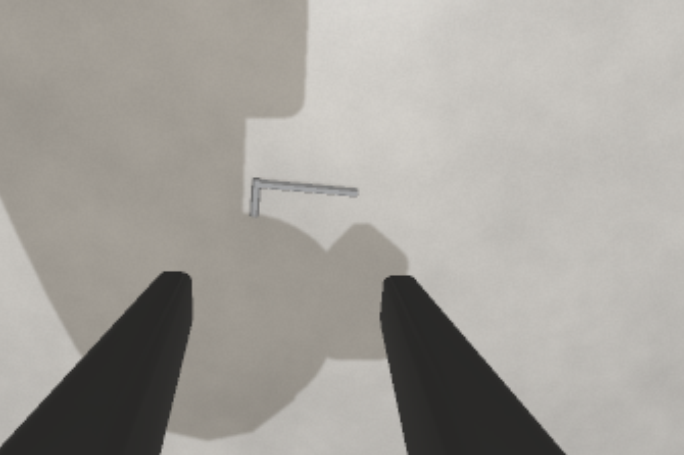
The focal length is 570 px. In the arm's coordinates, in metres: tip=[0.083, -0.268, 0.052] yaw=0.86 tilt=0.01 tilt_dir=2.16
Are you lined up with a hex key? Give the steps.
Hex key: pixel (292, 188)
Going straight down, the gripper lands at: (288, 221)
Gap right in the picture ≈ 0.002 m
Gap up in the picture ≈ 0.013 m
Picture right, in the arm's axes = (cos(yaw), sin(yaw)) = (cos(0.86), sin(0.86)) = (0.652, 0.758)
Picture up, in the arm's axes = (-sin(yaw), cos(yaw)) = (-0.758, 0.652)
Move = gap right * picture right + gap up * picture up = 0.002 * (0.652, 0.758) + 0.013 * (-0.758, 0.652) = (-0.009, 0.010) m
Goal = tip + move = (0.083, -0.268) + (-0.009, 0.010) = (0.074, -0.258) m
Distance to move = sqrt((-0.009)^2 + 0.010^2) = 0.013 m
Lined up (within 0.02 m)? 0.013 < 0.02, so yes
